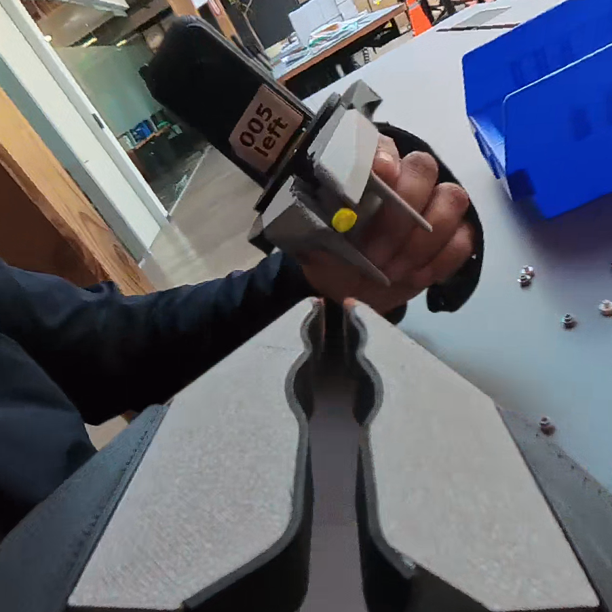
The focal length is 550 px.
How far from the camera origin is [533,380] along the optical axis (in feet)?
0.946

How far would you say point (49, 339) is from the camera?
17.90 inches

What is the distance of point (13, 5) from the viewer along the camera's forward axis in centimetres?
479.8

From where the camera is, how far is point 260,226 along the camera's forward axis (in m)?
0.254

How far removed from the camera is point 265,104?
1.014 feet

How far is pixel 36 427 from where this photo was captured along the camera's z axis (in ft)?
1.233

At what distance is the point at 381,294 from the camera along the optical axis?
1.035 ft

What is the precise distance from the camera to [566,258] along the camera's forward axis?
36.9 centimetres
